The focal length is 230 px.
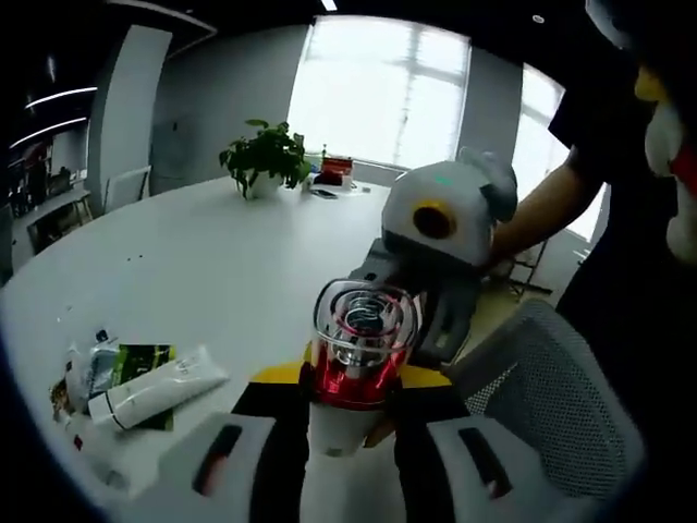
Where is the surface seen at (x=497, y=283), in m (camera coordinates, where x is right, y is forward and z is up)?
(1.664, 2.287, -0.267)

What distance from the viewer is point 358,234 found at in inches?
26.66

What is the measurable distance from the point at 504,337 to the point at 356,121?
7.802 ft

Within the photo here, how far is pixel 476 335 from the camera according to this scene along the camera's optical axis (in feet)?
4.85

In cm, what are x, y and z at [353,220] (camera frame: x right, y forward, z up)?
(-0.1, 80.0, 14.1)

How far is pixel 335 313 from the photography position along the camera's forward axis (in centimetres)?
8.6

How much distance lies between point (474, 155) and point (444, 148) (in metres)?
2.35

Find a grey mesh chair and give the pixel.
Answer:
[566,403]

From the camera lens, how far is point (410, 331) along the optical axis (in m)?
0.08

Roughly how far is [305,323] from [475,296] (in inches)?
9.51

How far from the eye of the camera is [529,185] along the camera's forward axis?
1956 millimetres

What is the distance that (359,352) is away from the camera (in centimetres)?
7.8

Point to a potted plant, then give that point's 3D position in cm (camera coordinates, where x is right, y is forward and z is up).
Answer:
[267,163], at (-32.4, 77.0, 36.4)

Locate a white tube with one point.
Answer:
(153,389)

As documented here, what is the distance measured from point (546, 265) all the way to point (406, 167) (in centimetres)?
212.4

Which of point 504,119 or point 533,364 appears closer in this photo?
point 533,364

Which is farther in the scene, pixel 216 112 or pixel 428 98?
pixel 216 112

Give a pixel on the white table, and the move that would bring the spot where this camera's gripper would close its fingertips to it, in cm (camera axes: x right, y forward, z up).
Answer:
(218,262), offset (-27.2, 28.7, 4.8)

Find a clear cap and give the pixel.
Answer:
[359,347]

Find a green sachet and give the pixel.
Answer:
(136, 363)

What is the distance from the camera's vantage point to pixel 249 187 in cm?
82.8

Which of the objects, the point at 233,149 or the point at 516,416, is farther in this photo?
the point at 233,149

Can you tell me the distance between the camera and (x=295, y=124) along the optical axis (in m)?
2.11
